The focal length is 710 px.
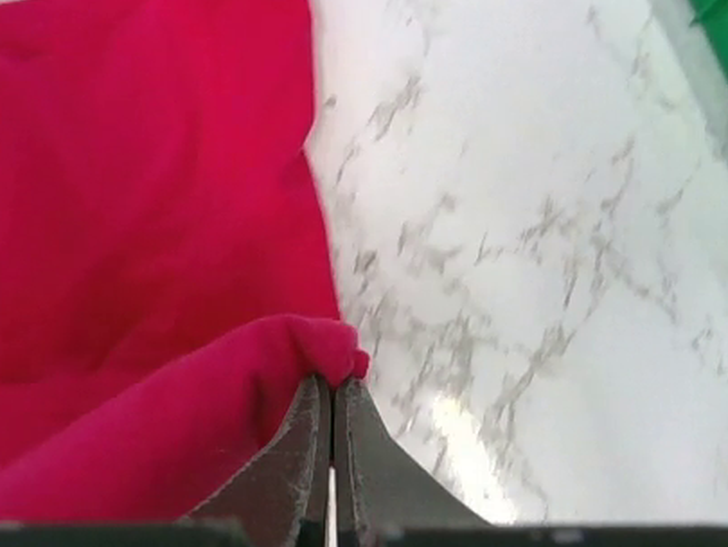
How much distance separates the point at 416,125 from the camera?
1.153 feet

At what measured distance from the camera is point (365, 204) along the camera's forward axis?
34.4 centimetres

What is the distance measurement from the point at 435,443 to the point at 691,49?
236 mm

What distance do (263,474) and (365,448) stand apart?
0.054 feet

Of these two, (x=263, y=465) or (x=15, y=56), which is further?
(x=15, y=56)

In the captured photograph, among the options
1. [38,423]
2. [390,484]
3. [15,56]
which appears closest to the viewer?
[390,484]

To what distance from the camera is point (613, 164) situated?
13.79 inches

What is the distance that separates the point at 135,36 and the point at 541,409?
264 millimetres

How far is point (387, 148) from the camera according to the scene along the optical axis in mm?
349

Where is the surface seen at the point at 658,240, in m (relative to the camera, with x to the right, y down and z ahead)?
(0.143, -0.016, 0.344)

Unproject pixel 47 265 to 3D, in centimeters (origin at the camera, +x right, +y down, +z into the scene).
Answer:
(-14.0, -0.4, 30.6)

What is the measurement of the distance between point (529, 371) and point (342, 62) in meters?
0.18

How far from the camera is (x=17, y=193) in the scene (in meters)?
0.31

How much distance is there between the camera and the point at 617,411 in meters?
0.33

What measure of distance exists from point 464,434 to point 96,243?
18.9 centimetres

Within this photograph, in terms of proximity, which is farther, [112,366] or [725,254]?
[725,254]

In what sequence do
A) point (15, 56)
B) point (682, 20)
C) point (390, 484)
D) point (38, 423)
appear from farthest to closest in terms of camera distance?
1. point (682, 20)
2. point (15, 56)
3. point (38, 423)
4. point (390, 484)

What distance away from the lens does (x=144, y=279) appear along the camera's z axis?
311mm

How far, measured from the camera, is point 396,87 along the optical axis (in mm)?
355

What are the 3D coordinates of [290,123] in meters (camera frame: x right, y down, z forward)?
(-0.035, -0.071, 0.337)

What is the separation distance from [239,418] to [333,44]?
250 mm

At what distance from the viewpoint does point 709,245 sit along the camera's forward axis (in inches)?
13.56

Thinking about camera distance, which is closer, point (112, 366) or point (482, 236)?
point (112, 366)
